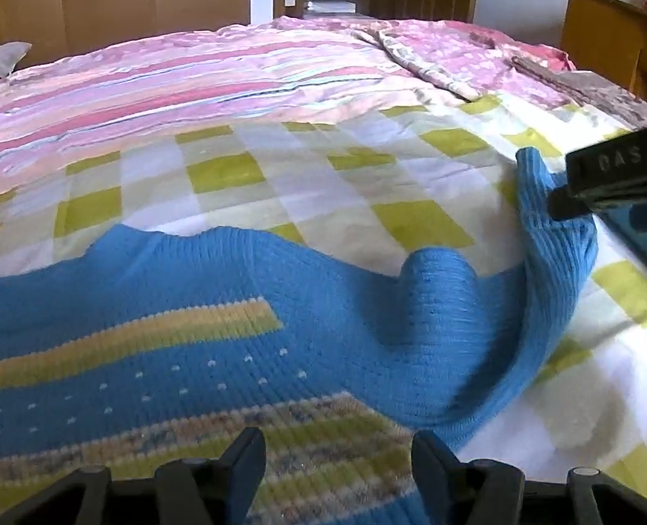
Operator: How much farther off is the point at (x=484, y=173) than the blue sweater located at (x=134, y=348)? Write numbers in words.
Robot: One hundred sixty-four millimetres.
